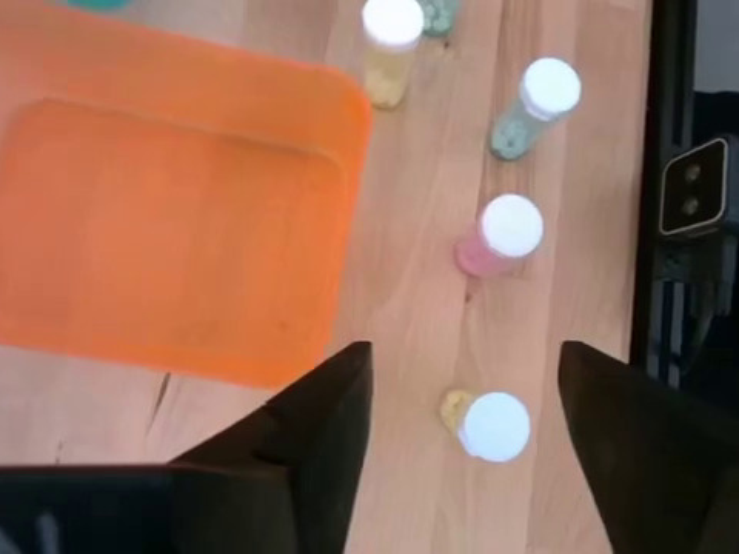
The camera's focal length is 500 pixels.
Prompt: camera to the yellow medicine bottle located at (x=493, y=427) distance pls
1) 10.5 centimetres
2) 18.8 centimetres
Response: 2

Prompt: Find out if the surface at (x=253, y=131) is farther than 60 centimetres from the camera
1) No
2) Yes
Response: 1

Prompt: Which has the lower depth value, the surface at (x=624, y=422) or the surface at (x=288, y=110)?
1) the surface at (x=624, y=422)
2) the surface at (x=288, y=110)
Response: 1

Prompt: Where along the depth axis is the surface at (x=17, y=137), counting from the camera?
1) 26.0 centimetres
2) 14.0 centimetres
3) 7.5 centimetres
Response: 1

Prompt: What distance separates the surface at (x=733, y=31) from the camera?
1) 30.0 centimetres
2) 60.7 centimetres
3) 14.9 centimetres
Response: 1

Prompt: I'd like the distance from the camera to the surface at (x=531, y=270).
1) 26.5 centimetres
2) 16.2 centimetres
Response: 1

Prompt: How far apart, point to point, are the surface at (x=17, y=137) and the yellow medicine bottle located at (x=493, y=427)?
1) 12.7 centimetres
2) 6.1 centimetres
3) 26.3 centimetres
Response: 3

Prompt: From the camera, how far is the surface at (x=738, y=411)?
1) 25.8 centimetres
2) 12.6 centimetres
3) 3.0 centimetres
4) 6.1 centimetres
Response: 1

